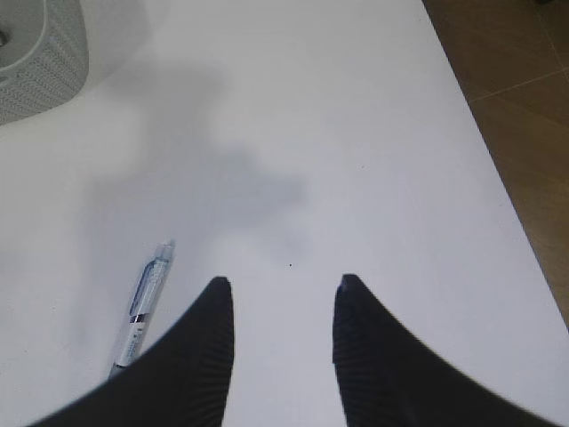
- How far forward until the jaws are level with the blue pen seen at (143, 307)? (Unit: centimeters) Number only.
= 17.6
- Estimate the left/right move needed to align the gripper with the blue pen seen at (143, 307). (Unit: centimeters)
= left: 10.4
